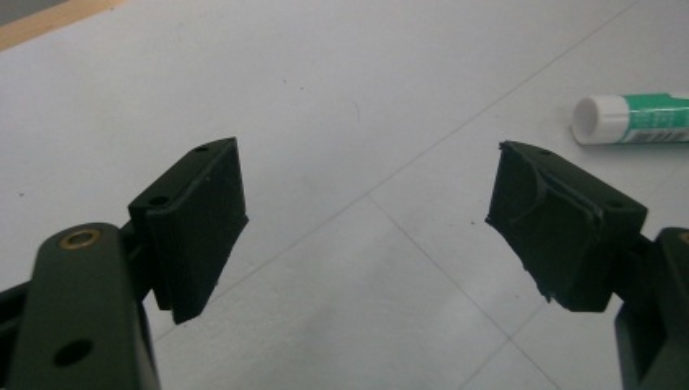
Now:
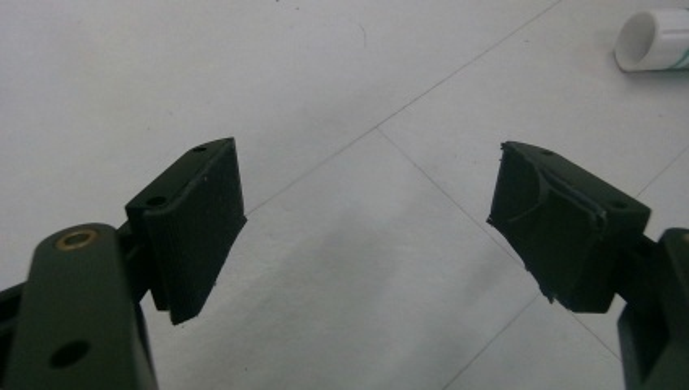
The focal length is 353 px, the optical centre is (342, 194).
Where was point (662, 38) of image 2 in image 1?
[603, 120]
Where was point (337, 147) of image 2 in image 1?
[333, 211]
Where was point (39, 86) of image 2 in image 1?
[83, 157]
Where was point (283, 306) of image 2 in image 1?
[285, 352]
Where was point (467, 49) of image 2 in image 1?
[445, 124]
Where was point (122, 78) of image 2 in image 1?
[152, 150]
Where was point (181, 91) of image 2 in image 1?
hidden
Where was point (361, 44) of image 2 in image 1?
[355, 120]
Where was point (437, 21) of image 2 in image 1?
[421, 100]
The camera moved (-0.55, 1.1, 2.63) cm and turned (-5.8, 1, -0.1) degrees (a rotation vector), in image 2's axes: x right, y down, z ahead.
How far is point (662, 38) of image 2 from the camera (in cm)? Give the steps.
In image 1: (603, 120)
Lens distortion: small
Corrected for the turn = (603, 120) rotated by (5.8, -1, 0.1) degrees = (601, 83)
Disparity in x = 601 - 662 = -61 px
Pixels from centre = 601 - 342 = 259 px
Depth = (focal length * move right - pixels from centre * move ahead) / disparity = (353 * (-0.55) - 259 * 2.63) / (-61) = (-194.15 - 681.17) / (-61) = -875.32 / (-61) = 14.3 cm
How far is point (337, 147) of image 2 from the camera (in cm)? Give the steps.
In image 1: (333, 211)
Lens distortion: small
Corrected for the turn = (333, 211) rotated by (5.8, -1, 0.1) degrees = (327, 175)
Disparity in y = 175 - 147 = 28 px
Pixels from centre = 175 - 194 = -19 px
Depth = (focal length * move down - pixels from centre * move ahead) / disparity = (353 * 1.1 - (-19) * 2.63) / 28 = (388.3 - (-49.97)) / 28 = 438.27 / 28 = 15.7 cm
